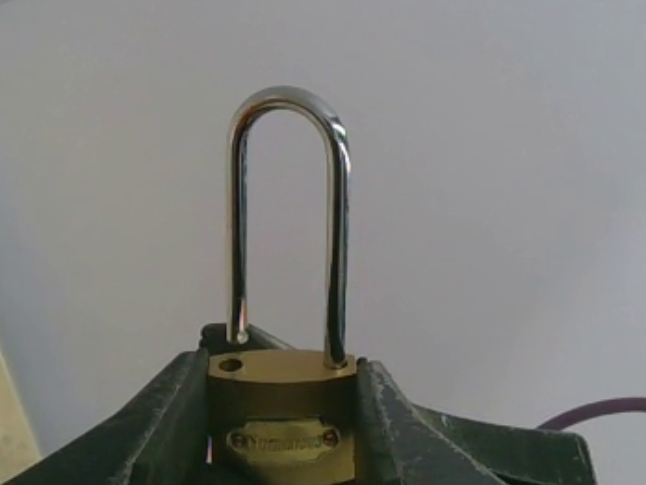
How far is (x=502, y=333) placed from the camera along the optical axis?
685mm

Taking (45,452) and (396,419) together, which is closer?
(396,419)

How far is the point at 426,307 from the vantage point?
2.270 ft

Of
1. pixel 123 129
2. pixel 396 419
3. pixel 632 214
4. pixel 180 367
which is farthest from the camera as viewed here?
pixel 123 129

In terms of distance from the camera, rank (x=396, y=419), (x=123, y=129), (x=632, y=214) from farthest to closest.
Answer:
(x=123, y=129) → (x=632, y=214) → (x=396, y=419)

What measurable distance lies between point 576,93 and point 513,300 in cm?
19.8

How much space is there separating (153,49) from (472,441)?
590mm

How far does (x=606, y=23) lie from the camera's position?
65.3 cm

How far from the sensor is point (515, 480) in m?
0.20

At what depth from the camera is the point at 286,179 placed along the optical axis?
701mm

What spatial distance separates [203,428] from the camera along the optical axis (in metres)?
0.11

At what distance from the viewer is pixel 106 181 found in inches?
28.27

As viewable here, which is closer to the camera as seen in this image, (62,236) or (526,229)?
(526,229)

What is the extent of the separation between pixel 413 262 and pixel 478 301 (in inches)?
2.81

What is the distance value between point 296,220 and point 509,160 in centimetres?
20.9

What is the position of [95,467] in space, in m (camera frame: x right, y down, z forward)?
(-0.027, 0.027, 0.086)

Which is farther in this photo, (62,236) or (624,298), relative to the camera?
(62,236)

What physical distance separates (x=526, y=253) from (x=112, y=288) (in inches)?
16.00

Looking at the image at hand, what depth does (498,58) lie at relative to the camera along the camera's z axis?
26.29 inches

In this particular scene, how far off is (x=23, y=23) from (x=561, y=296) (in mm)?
585

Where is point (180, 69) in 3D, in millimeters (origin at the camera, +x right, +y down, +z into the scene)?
(-137, -167, 702)

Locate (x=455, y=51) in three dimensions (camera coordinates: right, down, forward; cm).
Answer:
(12.3, -17.7, 67.2)

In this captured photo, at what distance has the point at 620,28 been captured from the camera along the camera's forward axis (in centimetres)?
65.2
